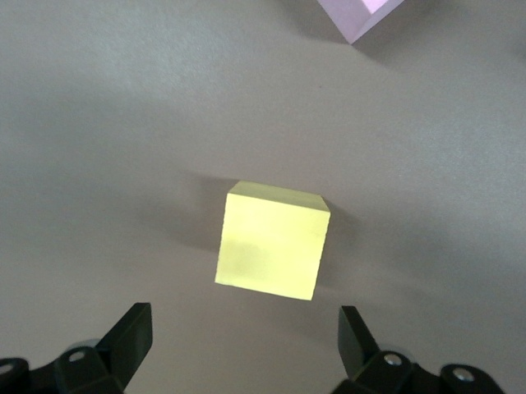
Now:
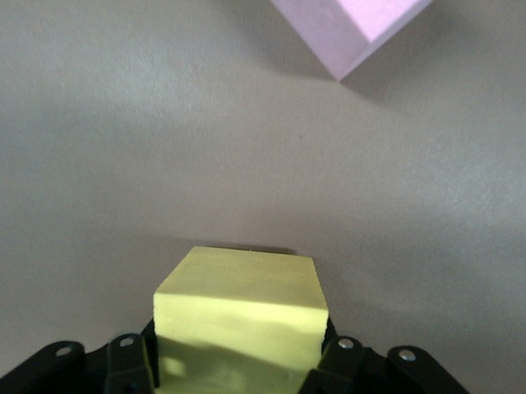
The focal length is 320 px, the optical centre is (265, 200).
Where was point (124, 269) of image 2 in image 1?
[184, 185]
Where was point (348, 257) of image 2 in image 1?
[351, 180]
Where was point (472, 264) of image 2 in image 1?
[446, 188]
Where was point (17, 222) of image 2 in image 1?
[106, 147]
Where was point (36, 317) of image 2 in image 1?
[118, 220]
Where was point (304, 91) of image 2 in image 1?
[324, 51]
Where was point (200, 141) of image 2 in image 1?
[245, 88]
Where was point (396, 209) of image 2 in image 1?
[390, 144]
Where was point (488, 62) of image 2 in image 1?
[466, 31]
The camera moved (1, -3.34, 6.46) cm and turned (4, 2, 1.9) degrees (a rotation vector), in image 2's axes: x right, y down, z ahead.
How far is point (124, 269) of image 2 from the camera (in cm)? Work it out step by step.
In image 1: (184, 185)
Lens distortion: small
With the camera's turn undone = (184, 185) rotated by (-4, -2, -1.9) degrees = (172, 210)
Parallax in y = 210 − 269 = -59 px
Pixels from centre = 210 − 200 = 10 px
Depth = (focal length × move down − pixels from centre × move ahead) ÷ parallax = (320 × (-3.34) − 10 × 6.46) ÷ (-59) = (-1068.8 − 64.6) ÷ (-59) = -1133.4 ÷ (-59) = 19.2 cm
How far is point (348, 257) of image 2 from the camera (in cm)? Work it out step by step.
In image 1: (351, 180)
Lens distortion: small
With the camera's turn undone = (351, 180) rotated by (-4, -2, -1.9) degrees = (339, 200)
Parallax in y = 200 − 257 = -57 px
Pixels from centre = 200 − 200 = 0 px
Depth = (focal length × move down − pixels from centre × move ahead) ÷ parallax = (320 × (-3.34) − 0 × 6.46) ÷ (-57) = (-1068.8 − 0) ÷ (-57) = -1068.8 ÷ (-57) = 18.8 cm
